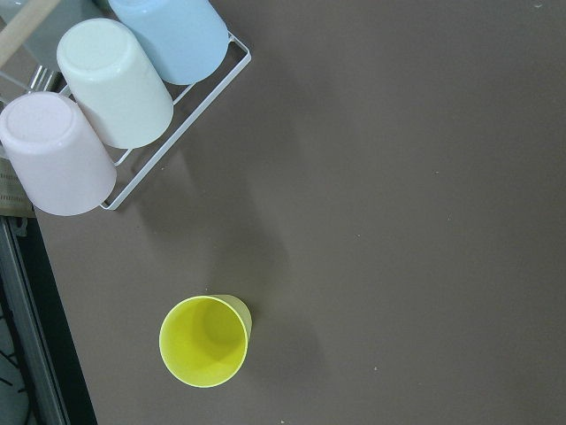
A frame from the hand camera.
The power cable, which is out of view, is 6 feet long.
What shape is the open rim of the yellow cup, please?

The rim of the yellow cup is round.

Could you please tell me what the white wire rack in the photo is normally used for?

It is normally used for holding cups or dishes, often while they dry.

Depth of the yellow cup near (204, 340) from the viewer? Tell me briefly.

From the lens, the yellow cup near (204, 340) is about 41.2 centimetres away.

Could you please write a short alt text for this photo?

A yellow cup lies on a plain dark surface near a white wire rack holding pastel cups.

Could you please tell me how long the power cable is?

The power cable is 6 feet long.

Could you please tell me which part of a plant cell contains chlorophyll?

Chlorophyll is found in the chloroplasts of a plant cell.

